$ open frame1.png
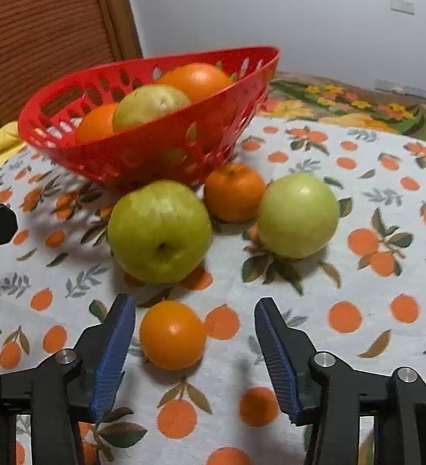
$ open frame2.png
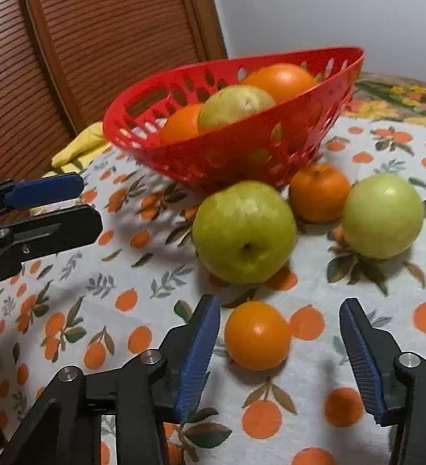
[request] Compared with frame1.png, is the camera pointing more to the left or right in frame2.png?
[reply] Left
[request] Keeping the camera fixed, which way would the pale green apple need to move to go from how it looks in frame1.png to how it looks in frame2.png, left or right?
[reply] Right
